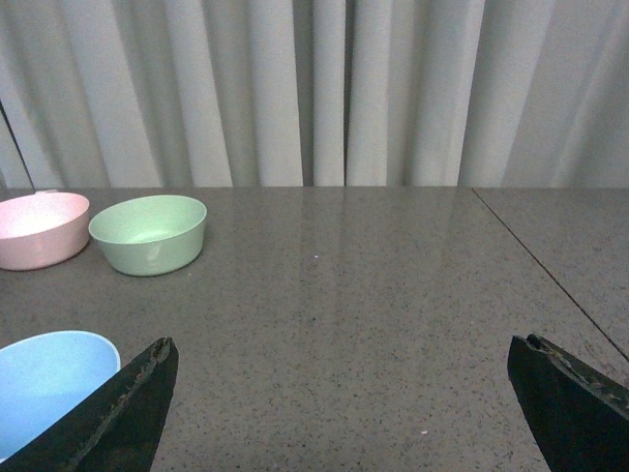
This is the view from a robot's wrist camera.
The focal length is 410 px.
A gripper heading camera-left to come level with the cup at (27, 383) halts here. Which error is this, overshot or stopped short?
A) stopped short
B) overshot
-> A
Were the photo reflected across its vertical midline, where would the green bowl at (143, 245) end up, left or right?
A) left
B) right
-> B
